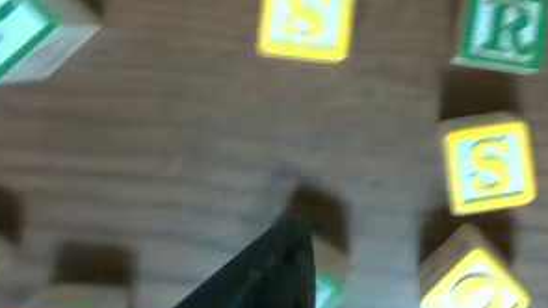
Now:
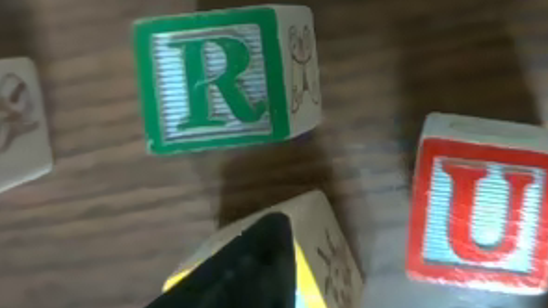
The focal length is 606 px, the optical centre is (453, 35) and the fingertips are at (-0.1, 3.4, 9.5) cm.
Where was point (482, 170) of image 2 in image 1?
out of view
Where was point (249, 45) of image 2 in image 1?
[528, 13]
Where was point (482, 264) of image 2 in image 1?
out of view
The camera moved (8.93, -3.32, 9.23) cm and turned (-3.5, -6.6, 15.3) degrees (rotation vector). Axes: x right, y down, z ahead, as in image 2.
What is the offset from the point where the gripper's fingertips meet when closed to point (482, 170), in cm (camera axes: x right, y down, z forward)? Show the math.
In image 1: out of view, so can't triangulate
Depth ~ 12.2 cm
Right of the camera = (x - centre x) * depth / focal length = (482 - 453) * 12.2 / 606 = 0.6 cm
Down from the camera = (y - centre y) * depth / focal length = (170 - 35) * 12.2 / 606 = 2.7 cm
Offset = (right, down, depth) - fingertips = (0.6, 2.7, 12.2) - (-0.1, 3.4, 9.5) = (0.7, -0.7, 2.7) cm
If I closed now, would that point be between the fingertips? no
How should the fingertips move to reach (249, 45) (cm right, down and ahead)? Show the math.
In image 1: (528, 13)
Lens distortion: small
With the camera's turn undone = (528, 13) rotated by (3.5, 6.6, -15.3) degrees = (586, -54)
Disparity in x = 586 - 249 = 337 px
Pixels from centre = 586 - 453 = 133 px
Depth = (focal length * move right - pixels from centre * move ahead) / disparity = (606 * 8.93 - 133 * 9.23) / 337 = (5411.58 - 1227.59) / 337 = 4183.99 / 337 = 12.4 cm
Right of the camera = (x - centre x) * depth / focal length = (249 - 453) * 12.4 / 606 = -4.2 cm
Down from the camera = (y - centre y) * depth / focal length = (45 - 35) * 12.4 / 606 = 0.2 cm
Offset = (right, down, depth) - fingertips = (-4.2, 0.2, 12.4) - (-0.1, 3.4, 9.5) = (-4.1, -3.2, 2.9) cm
If I closed now, would that point be between the fingertips? no
